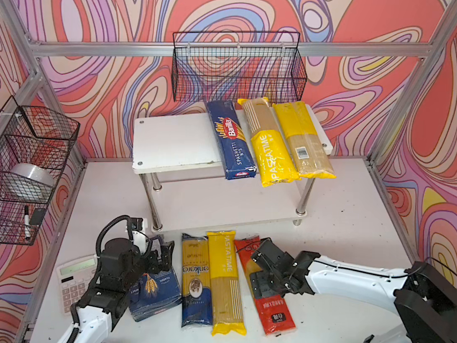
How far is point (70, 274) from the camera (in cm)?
89.2
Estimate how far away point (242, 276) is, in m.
0.912
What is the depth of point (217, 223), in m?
0.970
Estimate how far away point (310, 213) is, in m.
1.069
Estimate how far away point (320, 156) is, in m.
0.723
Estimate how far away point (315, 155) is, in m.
0.723
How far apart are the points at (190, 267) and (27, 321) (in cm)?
49.1
